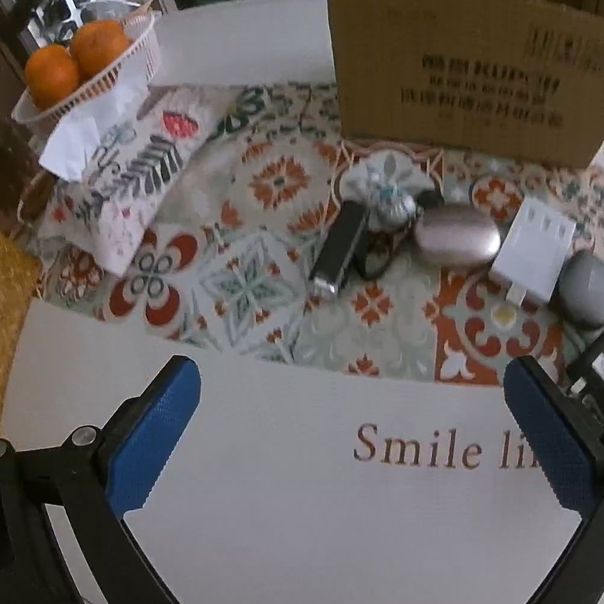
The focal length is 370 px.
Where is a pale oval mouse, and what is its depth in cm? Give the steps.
Location: (453, 235)
Edges: (412, 231), (501, 240)
Size in the image = sqrt((501 - 412)**2 + (240 - 231)**2) = 89 px
Real size ~ 6.3 cm
Distance = focal length * real size / size in the image = 370 * 6.3 / 89 = 26.2 cm
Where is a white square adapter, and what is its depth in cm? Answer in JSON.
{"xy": [534, 251], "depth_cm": 24.2}
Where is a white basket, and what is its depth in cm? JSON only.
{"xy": [138, 27], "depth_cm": 43.2}
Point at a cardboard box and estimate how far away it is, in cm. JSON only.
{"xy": [461, 45], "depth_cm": 21.6}
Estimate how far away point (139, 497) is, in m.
0.063
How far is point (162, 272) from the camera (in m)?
0.280
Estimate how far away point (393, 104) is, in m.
0.279
